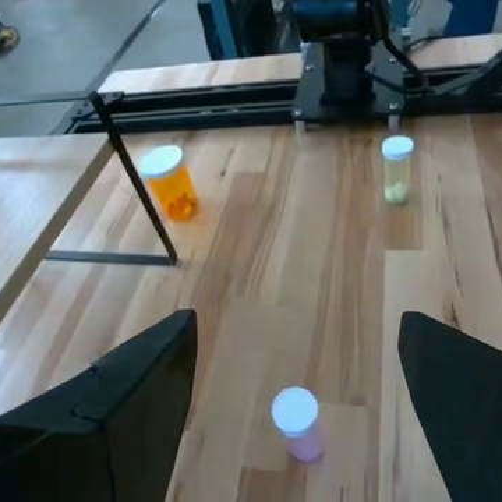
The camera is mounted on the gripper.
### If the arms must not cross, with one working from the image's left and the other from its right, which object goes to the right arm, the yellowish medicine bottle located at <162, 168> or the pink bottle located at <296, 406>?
the pink bottle

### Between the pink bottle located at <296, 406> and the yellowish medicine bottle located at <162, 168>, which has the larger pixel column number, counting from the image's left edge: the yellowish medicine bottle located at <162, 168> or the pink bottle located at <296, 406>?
the pink bottle

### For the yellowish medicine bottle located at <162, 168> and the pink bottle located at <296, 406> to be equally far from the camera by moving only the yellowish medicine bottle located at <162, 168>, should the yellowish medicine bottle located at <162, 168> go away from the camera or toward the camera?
toward the camera

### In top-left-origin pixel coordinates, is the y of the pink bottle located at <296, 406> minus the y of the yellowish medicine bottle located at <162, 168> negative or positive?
positive

